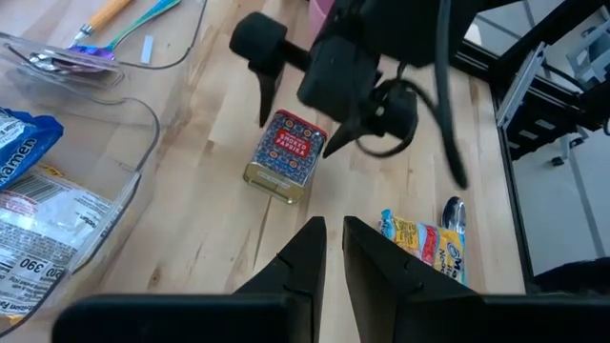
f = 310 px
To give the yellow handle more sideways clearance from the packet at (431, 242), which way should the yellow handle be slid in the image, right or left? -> Left.
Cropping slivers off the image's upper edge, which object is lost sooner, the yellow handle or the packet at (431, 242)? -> The yellow handle.
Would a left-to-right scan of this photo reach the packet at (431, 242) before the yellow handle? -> No.
